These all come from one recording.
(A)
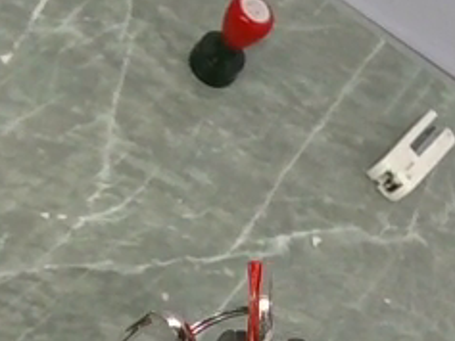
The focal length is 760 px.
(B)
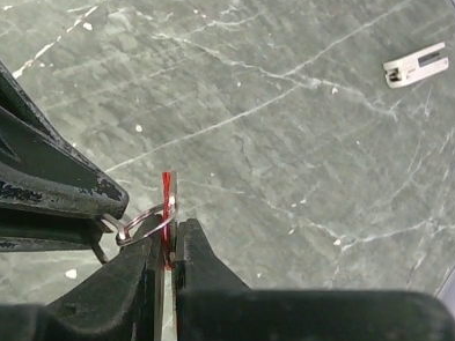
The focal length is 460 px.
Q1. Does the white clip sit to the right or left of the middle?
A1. right

